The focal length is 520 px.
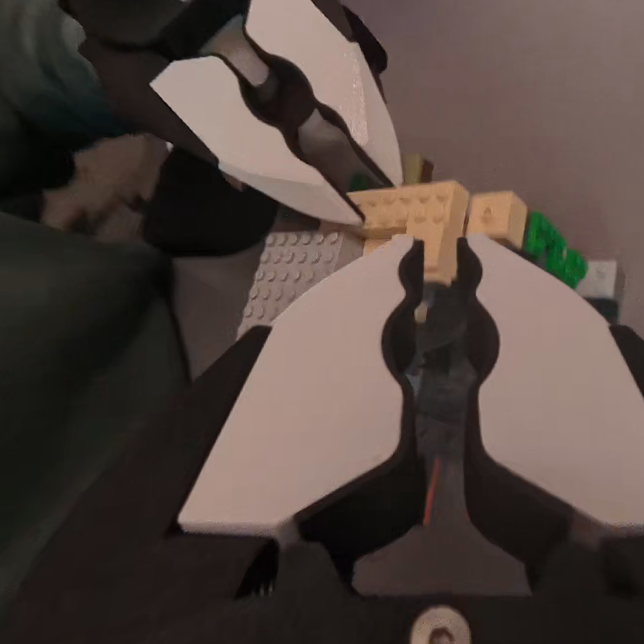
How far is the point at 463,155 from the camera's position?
11.66 inches

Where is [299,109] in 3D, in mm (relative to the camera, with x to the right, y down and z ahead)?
(-8, -102, 246)

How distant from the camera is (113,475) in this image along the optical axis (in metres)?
0.08

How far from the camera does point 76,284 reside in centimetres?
39.8

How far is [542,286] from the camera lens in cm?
9.8

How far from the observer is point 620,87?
23.2 cm

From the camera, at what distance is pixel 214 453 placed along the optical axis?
79 millimetres

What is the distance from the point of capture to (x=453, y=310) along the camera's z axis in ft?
0.76

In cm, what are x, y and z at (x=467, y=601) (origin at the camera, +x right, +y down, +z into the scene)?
(1.5, 2.8, 5.3)

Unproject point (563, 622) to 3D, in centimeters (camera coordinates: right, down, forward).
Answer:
(2.4, 2.9, 5.0)

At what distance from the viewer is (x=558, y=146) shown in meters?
0.25

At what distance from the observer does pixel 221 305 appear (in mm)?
432
